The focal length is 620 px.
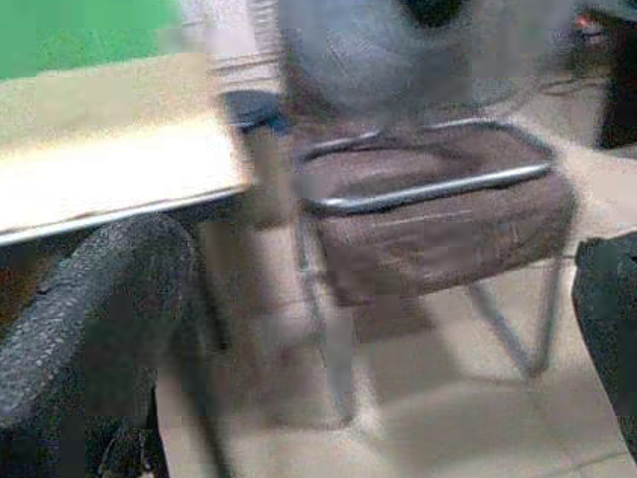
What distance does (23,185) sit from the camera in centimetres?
38.9

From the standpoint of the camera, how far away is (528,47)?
2.718 ft

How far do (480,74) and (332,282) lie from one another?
36.1 centimetres

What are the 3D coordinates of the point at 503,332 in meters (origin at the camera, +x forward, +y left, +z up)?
(1.125, -0.335, -0.168)

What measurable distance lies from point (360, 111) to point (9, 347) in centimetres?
91.3

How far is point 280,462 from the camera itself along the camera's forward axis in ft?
3.175

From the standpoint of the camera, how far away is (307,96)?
966 millimetres

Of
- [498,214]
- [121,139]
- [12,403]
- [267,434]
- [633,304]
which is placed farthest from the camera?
[267,434]

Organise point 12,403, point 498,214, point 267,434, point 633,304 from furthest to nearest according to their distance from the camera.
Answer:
point 267,434, point 498,214, point 633,304, point 12,403

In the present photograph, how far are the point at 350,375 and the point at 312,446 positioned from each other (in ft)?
0.424

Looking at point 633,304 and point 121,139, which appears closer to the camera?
point 633,304

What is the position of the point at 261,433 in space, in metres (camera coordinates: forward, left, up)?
(1.013, 0.092, -0.311)

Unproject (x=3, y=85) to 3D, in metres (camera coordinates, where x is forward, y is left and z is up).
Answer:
(0.559, 0.288, 0.141)

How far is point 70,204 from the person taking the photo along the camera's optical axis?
361mm

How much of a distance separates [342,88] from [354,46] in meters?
0.087

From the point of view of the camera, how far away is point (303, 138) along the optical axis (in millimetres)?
1003

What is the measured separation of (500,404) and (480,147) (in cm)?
41.7

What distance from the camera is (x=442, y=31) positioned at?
77.2 cm

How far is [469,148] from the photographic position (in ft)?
2.967

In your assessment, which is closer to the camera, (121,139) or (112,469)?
(112,469)

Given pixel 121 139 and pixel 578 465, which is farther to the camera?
pixel 578 465

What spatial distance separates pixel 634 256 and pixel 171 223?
0.070m

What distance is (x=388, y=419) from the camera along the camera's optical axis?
1.003m
